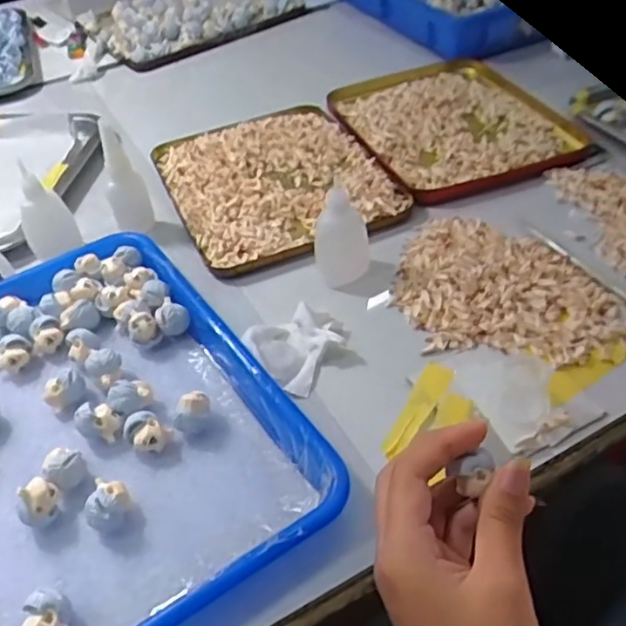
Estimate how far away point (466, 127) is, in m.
0.675
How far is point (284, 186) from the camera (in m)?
0.616
